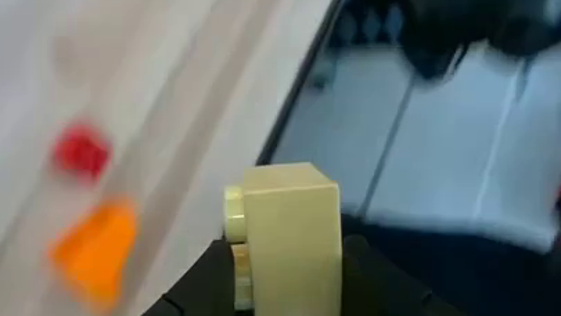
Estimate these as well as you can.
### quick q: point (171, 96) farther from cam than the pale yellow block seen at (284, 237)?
Yes.

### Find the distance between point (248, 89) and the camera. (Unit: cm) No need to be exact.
46 centimetres.

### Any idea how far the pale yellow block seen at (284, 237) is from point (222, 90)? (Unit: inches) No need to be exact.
14 inches.

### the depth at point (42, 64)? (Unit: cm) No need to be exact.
29 centimetres.

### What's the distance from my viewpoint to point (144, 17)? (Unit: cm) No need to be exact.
36 centimetres.

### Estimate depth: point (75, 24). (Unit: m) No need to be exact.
0.31 metres.

